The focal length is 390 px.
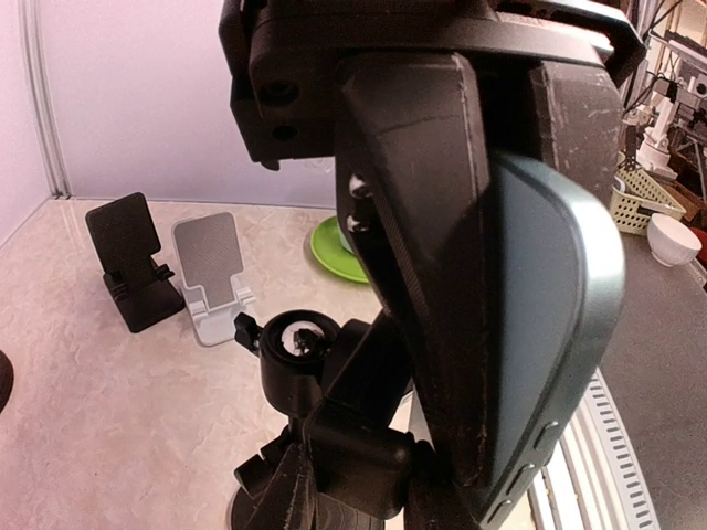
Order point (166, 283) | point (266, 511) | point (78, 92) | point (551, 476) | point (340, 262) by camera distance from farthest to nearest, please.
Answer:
point (78, 92), point (340, 262), point (166, 283), point (551, 476), point (266, 511)

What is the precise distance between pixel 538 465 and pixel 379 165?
0.190ft

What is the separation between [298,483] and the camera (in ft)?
0.223

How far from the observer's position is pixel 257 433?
11.91 inches

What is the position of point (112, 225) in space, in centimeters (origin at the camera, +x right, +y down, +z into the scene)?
(-24.4, -4.0, 34.0)

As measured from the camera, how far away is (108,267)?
0.346 meters

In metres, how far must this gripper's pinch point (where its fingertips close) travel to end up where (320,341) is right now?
0.059

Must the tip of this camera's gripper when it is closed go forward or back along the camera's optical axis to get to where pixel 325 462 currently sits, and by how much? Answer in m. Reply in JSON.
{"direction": "back", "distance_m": 0.017}

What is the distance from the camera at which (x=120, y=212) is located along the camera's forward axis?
0.345 meters

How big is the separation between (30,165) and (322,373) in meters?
0.728

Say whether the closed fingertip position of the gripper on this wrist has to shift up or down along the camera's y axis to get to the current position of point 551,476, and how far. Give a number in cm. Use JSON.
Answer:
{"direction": "down", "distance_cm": 13.6}

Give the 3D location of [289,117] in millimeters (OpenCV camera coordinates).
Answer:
(-13, -30, 74)

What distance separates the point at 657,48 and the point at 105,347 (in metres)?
0.899

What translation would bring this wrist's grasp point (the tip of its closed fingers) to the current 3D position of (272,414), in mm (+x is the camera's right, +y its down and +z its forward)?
(-73, 79, 224)

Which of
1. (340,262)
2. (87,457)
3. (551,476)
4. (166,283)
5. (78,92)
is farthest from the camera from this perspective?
(78,92)

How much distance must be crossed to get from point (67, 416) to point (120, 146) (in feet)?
1.614

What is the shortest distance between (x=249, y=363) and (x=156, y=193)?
1.482 feet

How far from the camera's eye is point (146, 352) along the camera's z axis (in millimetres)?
348

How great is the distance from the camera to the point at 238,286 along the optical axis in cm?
38.2

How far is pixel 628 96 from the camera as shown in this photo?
0.509 metres

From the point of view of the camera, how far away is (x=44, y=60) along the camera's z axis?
465mm

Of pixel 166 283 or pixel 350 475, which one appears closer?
pixel 350 475

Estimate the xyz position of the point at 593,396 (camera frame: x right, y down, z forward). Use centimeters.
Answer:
(25.7, 14.1, 34.9)

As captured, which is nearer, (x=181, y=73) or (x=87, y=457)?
(x=87, y=457)

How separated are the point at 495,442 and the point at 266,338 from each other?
0.107m

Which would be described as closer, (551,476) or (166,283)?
(551,476)

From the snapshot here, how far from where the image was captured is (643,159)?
990 mm
